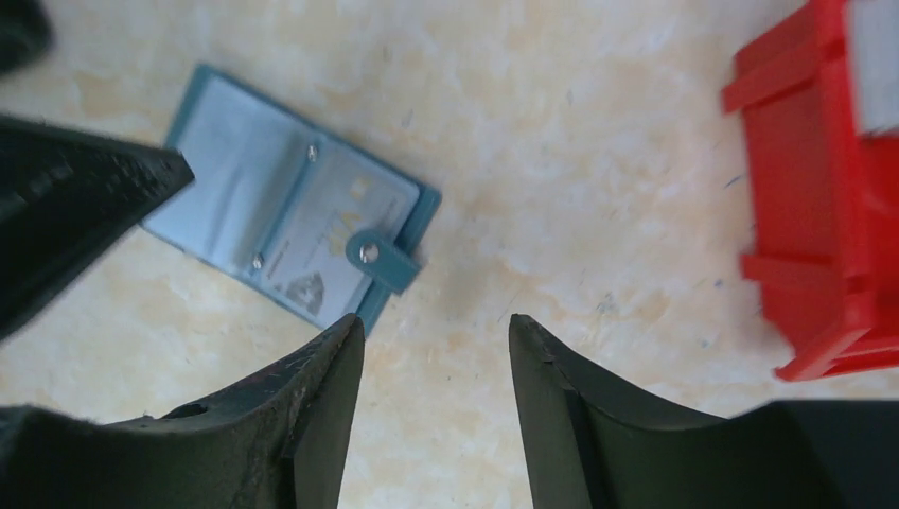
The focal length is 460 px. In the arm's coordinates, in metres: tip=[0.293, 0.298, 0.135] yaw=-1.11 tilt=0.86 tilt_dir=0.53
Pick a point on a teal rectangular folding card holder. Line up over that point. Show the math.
Teal rectangular folding card holder: pixel (298, 214)
Going straight down, the gripper lands at: (457, 290)
Gap right in the picture ≈ -0.089 m
Gap up in the picture ≈ 0.043 m
Picture right, in the arm's axes = (cos(yaw), sin(yaw)) = (cos(-1.11), sin(-1.11)) = (0.445, -0.896)
Picture up, in the arm's axes = (-sin(yaw), cos(yaw)) = (0.896, 0.445)
Move = gap right × picture right + gap up × picture up = -0.089 × (0.445, -0.896) + 0.043 × (0.896, 0.445) = (-0.001, 0.099) m
New position = tip + move = (0.293, 0.298) + (-0.001, 0.099) = (0.292, 0.397) m
Length of the move = √((-0.001)² + 0.099²) = 0.099 m
Lined up to begin with (within 0.02 m)? 0.099 ≥ 0.02, so no
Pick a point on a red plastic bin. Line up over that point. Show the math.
Red plastic bin: pixel (822, 264)
Going straight down, the gripper lands at: (457, 290)
Gap right in the picture ≈ 0.154 m
Gap up in the picture ≈ 0.017 m
Picture right, in the arm's axes = (cos(yaw), sin(yaw)) = (cos(-1.11), sin(-1.11)) = (0.445, -0.896)
Picture up, in the arm's axes = (-sin(yaw), cos(yaw)) = (0.896, 0.445)
Move = gap right × picture right + gap up × picture up = 0.154 × (0.445, -0.896) + 0.017 × (0.896, 0.445) = (0.084, -0.130) m
New position = tip + move = (0.293, 0.298) + (0.084, -0.130) = (0.377, 0.168) m
Length of the move = √(0.084² + (-0.130)²) = 0.155 m
Lined up to begin with (within 0.02 m)? 0.155 ≥ 0.02, so no
